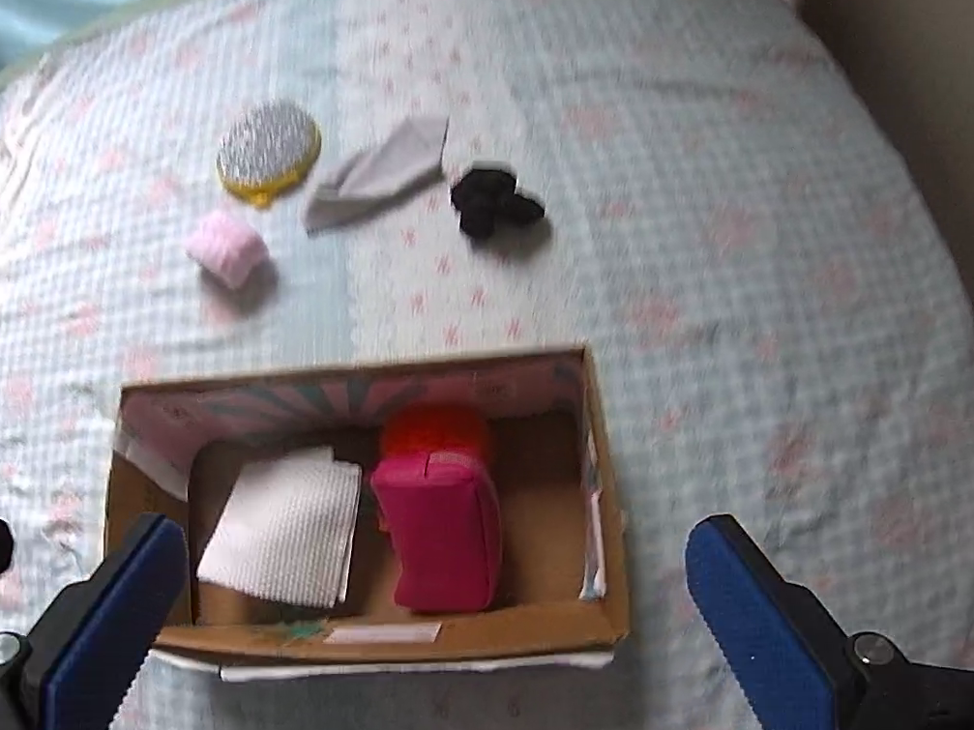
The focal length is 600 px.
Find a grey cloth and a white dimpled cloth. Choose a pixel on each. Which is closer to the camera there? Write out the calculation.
Grey cloth: pixel (390, 169), depth ≈ 50.6 cm
White dimpled cloth: pixel (282, 536), depth ≈ 35.9 cm
Compare the depths: 35.9 < 50.6
Answer: white dimpled cloth
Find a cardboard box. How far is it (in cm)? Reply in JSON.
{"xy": [186, 440], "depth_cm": 41.7}
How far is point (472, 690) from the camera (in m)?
0.34
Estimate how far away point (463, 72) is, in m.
0.54
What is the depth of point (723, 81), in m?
0.48
